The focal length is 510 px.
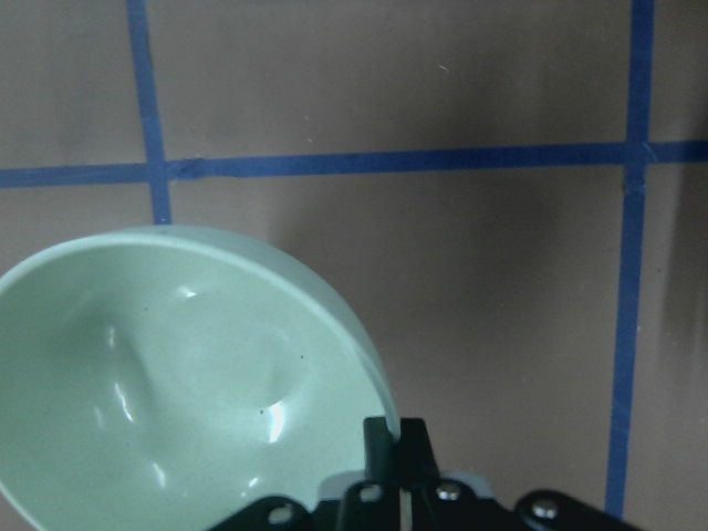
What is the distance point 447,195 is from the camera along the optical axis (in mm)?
254

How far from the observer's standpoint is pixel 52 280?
0.494 feet

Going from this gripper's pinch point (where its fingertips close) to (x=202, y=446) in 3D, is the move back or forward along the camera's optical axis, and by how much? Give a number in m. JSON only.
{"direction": "forward", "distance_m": 0.041}

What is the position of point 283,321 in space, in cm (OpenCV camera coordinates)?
(-2.7, 2.0, 18.8)

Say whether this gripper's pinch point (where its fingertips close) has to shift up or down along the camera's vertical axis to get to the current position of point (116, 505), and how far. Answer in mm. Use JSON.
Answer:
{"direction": "down", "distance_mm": 26}

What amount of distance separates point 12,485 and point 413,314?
17.9 centimetres

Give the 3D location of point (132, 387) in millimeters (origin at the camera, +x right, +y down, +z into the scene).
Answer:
(-84, 46, 194)

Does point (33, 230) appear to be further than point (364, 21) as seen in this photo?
Yes

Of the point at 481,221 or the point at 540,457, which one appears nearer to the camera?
the point at 481,221

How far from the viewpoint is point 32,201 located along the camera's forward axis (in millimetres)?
278

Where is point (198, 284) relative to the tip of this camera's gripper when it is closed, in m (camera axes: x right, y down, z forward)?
(-0.068, -0.051, 0.024)

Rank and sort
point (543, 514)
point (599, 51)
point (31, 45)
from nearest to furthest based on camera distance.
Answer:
point (543, 514) < point (599, 51) < point (31, 45)

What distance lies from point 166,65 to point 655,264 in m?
0.260

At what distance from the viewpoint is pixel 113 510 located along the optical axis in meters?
0.178

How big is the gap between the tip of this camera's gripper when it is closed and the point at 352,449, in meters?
0.028

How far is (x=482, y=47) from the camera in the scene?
239 millimetres

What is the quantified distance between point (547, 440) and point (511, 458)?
21 mm

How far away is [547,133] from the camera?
24.3 centimetres

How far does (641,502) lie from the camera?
10.76 inches

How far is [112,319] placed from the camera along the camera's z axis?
0.601 feet

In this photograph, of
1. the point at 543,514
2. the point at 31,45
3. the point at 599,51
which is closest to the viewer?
the point at 543,514

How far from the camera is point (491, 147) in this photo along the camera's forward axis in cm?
24.7

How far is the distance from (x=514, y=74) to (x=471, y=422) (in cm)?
17.6

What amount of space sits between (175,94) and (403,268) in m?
0.144

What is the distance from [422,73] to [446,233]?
0.255 feet

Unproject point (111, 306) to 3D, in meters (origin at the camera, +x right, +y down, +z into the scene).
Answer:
(-0.086, 0.014, 0.180)
